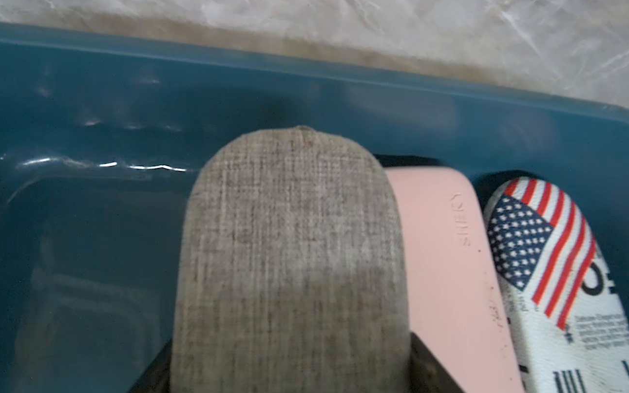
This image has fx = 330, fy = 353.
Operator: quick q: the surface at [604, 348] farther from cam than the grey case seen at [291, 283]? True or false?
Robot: True
